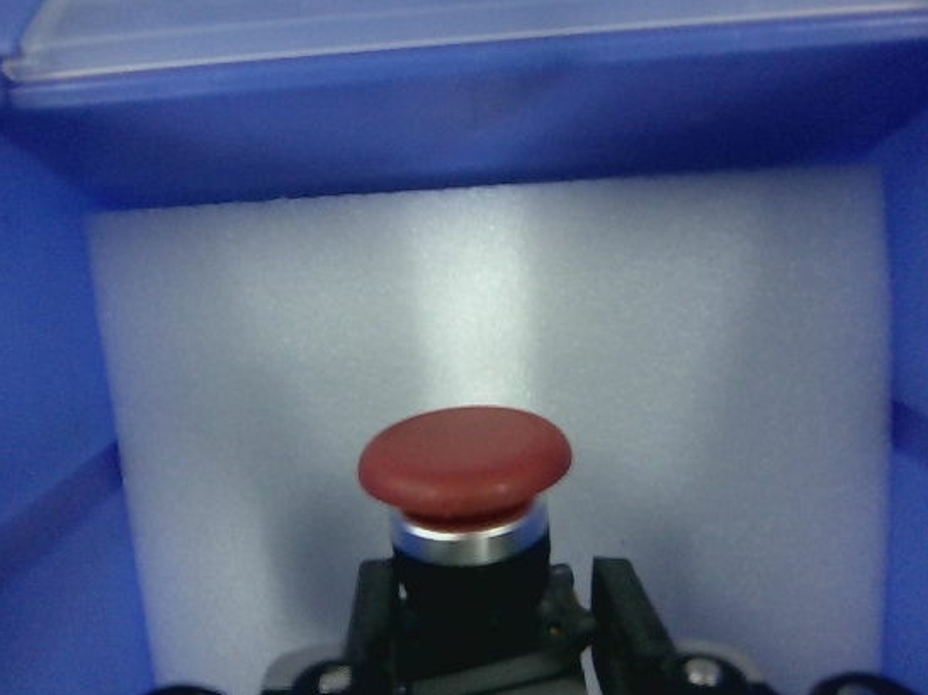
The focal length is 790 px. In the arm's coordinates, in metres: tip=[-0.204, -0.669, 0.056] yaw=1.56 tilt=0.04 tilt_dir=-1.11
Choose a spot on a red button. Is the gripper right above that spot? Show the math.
Red button: pixel (463, 457)
Where the gripper would land: (495, 609)
Gap right in the image ≈ -0.005 m
Gap up in the image ≈ 0.035 m
Image right, in the arm's axes = (cos(yaw), sin(yaw)) = (cos(1.56), sin(1.56)) = (0.011, 1.000)
Image up, in the arm's axes = (-sin(yaw), cos(yaw)) = (-1.000, 0.011)
Move = gap right * image right + gap up * image up = -0.005 * (0.011, 1.000) + 0.035 * (-1.000, 0.011) = (-0.035, -0.005) m
New position = tip + move = (-0.204, -0.669) + (-0.035, -0.005) = (-0.239, -0.674) m
Length of the move = sqrt((-0.035)^2 + (-0.005)^2) = 0.035 m
Lined up (within 0.02 m)? 0.035 >= 0.02, so no
